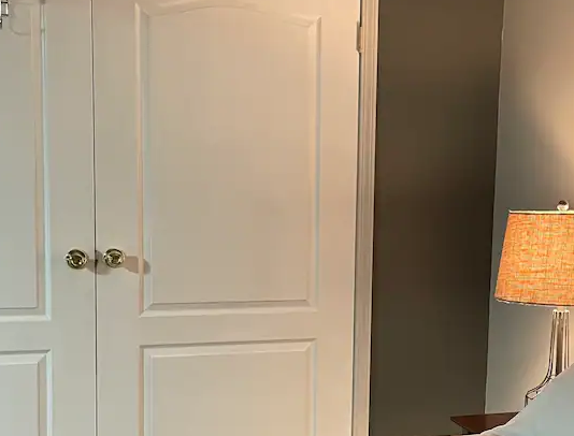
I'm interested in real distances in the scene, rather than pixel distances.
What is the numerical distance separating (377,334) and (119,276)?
0.95 metres

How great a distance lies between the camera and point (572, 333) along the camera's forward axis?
10.4 ft

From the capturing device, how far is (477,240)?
3.73m

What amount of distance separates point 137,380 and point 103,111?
0.91 m

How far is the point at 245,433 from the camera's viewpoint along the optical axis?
3548mm

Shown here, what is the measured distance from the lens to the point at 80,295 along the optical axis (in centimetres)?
339

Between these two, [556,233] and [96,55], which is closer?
[556,233]

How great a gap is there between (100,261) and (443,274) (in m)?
1.24

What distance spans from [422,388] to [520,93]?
1150 mm

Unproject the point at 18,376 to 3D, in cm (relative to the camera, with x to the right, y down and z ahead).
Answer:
(-88, 52, 335)

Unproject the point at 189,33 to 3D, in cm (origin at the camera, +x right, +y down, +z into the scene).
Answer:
(-32, -62, 346)

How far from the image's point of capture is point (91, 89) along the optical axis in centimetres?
337

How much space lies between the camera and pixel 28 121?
332 centimetres

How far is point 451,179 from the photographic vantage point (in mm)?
3694

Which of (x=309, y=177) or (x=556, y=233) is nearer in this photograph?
(x=556, y=233)

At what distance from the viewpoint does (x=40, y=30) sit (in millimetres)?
3335

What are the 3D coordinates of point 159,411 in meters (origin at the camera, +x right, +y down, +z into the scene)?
(-0.44, 0.67, 3.47)

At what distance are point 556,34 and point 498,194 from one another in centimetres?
66

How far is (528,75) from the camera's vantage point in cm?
352

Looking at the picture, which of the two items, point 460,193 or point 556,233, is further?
point 460,193

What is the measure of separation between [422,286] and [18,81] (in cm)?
157
